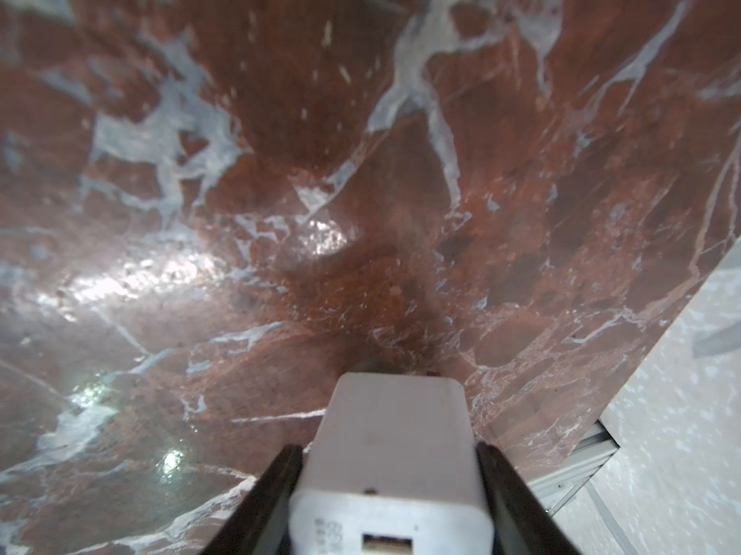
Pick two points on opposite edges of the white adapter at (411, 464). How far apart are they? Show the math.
Real span ≈ 4.4 cm
Opposite edges: (305, 464), (478, 464)
Span in the image = 478 − 305 = 173 px
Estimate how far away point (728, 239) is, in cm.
14.6
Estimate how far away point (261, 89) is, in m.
0.061
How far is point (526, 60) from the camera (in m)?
0.073
